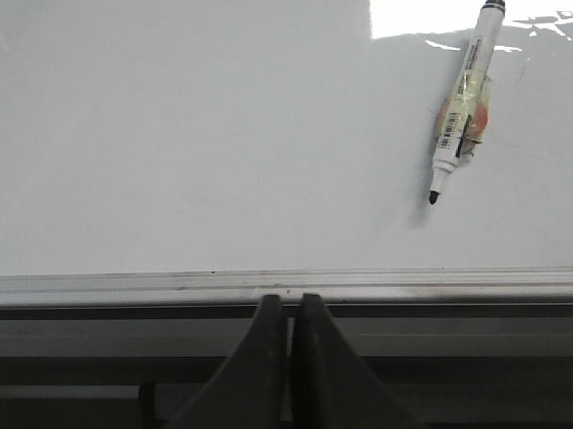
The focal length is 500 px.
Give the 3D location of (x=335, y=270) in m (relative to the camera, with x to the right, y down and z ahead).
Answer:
(0.031, 0.035, 0.316)

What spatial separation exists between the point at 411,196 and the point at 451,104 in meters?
0.062

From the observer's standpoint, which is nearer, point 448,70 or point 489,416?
point 448,70

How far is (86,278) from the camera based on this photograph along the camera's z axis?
32.5cm

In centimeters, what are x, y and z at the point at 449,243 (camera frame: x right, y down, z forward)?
(10.1, 1.8, 31.2)

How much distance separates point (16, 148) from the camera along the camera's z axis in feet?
1.129

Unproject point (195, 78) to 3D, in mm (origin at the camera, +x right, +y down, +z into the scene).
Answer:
(-63, -94, 343)

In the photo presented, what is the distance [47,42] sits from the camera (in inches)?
14.05

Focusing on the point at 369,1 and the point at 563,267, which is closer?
the point at 563,267

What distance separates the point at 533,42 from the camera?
33.0cm

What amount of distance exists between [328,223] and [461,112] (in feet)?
0.345

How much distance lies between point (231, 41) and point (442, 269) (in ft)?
0.683

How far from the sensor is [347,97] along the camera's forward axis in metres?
0.333

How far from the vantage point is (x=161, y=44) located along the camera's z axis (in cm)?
35.0

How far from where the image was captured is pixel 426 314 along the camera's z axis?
31.5cm

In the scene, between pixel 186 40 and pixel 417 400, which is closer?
pixel 186 40

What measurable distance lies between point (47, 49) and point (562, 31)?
354mm

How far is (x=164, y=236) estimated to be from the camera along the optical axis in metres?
0.326

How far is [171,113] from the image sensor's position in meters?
0.340

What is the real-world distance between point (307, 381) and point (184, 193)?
0.255m

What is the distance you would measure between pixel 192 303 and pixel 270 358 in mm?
240

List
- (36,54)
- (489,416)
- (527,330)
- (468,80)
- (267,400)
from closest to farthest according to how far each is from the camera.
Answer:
(267,400) < (468,80) < (527,330) < (36,54) < (489,416)

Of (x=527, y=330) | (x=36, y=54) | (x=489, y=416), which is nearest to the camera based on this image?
(x=527, y=330)
